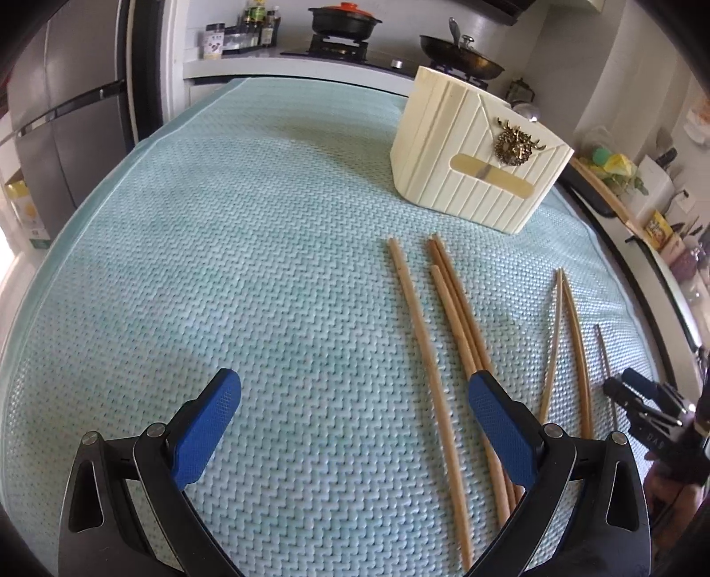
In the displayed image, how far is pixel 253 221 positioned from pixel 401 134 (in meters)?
0.191

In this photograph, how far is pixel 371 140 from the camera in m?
0.337

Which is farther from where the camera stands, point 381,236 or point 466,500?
point 381,236

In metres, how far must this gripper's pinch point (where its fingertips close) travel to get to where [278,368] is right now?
0.040

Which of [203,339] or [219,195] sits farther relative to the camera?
[219,195]

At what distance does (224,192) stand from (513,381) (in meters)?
0.272

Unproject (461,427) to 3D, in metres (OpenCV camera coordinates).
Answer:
(0.062, 0.076, 0.134)

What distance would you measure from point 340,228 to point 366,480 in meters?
0.173

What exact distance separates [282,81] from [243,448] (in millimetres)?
700

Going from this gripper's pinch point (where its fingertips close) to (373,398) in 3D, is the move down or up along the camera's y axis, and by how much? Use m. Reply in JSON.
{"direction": "down", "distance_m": 0.020}

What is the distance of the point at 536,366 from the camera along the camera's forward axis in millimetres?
167

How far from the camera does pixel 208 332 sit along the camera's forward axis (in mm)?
138

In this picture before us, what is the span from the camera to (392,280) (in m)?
0.190

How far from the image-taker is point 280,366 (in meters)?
0.137

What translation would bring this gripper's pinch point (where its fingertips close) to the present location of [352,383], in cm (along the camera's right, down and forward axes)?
(0.0, 1.3, 1.0)

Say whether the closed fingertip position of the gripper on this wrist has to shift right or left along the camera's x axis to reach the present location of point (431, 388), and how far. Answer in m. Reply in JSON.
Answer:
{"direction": "right", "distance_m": 0.045}

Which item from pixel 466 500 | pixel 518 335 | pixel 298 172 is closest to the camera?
pixel 466 500

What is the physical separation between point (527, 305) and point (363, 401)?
0.175m

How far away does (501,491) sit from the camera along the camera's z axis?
10.5cm

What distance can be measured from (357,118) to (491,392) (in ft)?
1.453

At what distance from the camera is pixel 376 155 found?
0.304 metres

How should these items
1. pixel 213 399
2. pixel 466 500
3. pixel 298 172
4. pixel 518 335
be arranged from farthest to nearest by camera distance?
pixel 298 172, pixel 518 335, pixel 466 500, pixel 213 399

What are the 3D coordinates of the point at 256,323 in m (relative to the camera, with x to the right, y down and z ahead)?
(-0.055, 0.017, 0.149)

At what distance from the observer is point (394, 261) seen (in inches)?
7.80

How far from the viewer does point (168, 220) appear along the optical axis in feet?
0.590

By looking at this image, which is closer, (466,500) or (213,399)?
(213,399)

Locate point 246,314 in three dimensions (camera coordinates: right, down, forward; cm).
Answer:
(-6.2, 1.2, 15.1)
